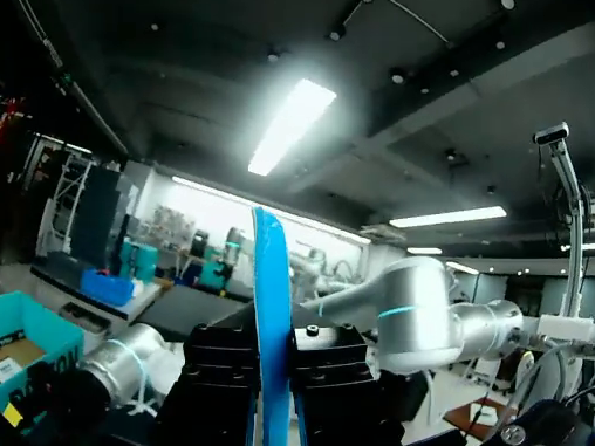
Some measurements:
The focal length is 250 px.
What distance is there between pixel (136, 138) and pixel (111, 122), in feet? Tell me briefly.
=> The distance of pixel (136, 138) from pixel (111, 122) is about 2.1 ft.
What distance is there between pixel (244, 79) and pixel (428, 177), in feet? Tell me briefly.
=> The distance of pixel (244, 79) from pixel (428, 177) is about 9.0 ft.
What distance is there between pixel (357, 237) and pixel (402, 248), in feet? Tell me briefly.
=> The distance of pixel (357, 237) from pixel (402, 248) is about 4.6 ft.
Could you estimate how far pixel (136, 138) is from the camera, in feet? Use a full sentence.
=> As far as I can tell, pixel (136, 138) is 12.8 ft from the camera.
